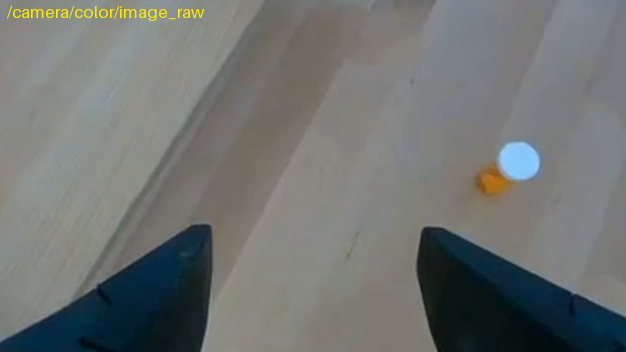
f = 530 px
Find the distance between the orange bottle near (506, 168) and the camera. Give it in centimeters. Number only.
35.5
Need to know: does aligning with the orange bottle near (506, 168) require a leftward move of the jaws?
no
